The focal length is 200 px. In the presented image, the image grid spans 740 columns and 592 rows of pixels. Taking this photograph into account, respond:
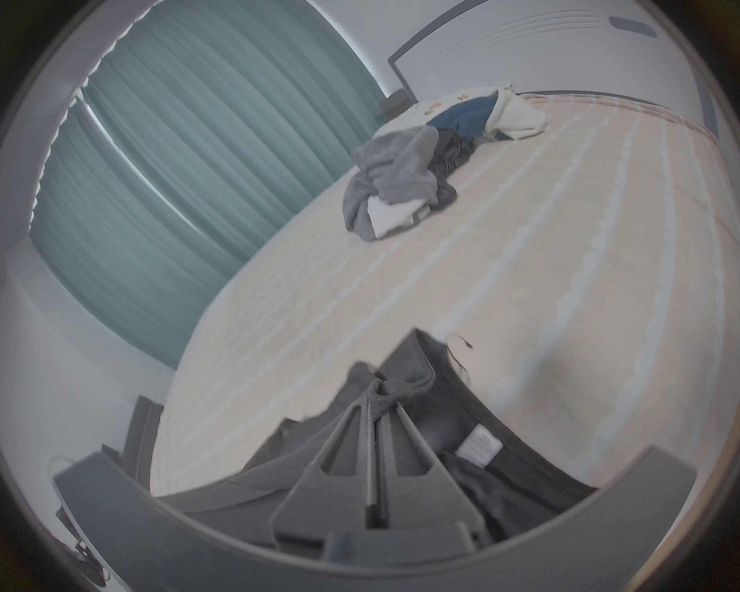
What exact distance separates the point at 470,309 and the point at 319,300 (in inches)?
9.26

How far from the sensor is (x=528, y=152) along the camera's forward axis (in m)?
0.256

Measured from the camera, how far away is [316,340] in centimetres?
26.8

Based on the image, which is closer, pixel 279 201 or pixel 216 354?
pixel 216 354

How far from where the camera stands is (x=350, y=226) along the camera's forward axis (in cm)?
40.9

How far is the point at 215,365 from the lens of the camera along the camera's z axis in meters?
0.471

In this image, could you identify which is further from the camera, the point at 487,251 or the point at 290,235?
the point at 290,235

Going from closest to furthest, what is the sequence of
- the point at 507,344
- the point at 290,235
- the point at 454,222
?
the point at 507,344, the point at 454,222, the point at 290,235

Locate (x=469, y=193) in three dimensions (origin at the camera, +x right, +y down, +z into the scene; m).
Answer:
(0.160, -0.164, 0.279)

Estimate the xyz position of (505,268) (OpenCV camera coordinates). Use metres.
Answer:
(0.135, -0.027, 0.174)

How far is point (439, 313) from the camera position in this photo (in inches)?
7.47

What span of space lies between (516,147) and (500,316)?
0.391 metres

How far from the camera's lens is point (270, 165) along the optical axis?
3.675 ft

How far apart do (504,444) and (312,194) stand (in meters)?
1.566

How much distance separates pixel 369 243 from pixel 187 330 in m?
2.130

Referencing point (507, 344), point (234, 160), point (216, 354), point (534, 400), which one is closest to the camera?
point (534, 400)

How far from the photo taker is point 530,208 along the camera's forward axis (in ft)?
0.635

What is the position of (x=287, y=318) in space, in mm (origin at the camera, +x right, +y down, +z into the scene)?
(-154, 42, 354)

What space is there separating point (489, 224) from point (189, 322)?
2.245m

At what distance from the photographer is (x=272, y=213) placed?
1.289 metres

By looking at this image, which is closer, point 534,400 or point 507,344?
point 534,400

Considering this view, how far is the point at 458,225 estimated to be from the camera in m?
0.249

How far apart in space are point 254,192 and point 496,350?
5.149 ft
